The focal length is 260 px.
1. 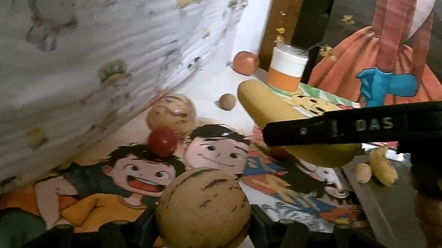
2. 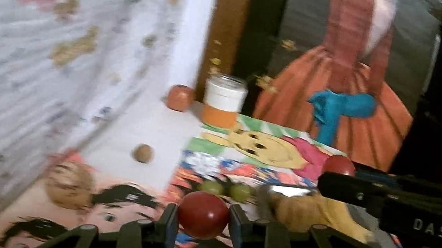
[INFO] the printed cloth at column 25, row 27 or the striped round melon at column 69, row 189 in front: The printed cloth.
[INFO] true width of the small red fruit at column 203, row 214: 3.0 cm.
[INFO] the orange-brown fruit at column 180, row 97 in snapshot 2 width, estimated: 5.8 cm.
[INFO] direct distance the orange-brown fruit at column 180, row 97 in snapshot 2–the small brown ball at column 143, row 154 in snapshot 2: 24.6 cm.
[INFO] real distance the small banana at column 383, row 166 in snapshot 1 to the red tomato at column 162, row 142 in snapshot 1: 30.3 cm.
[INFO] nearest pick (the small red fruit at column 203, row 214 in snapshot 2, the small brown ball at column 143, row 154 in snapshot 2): The small red fruit.
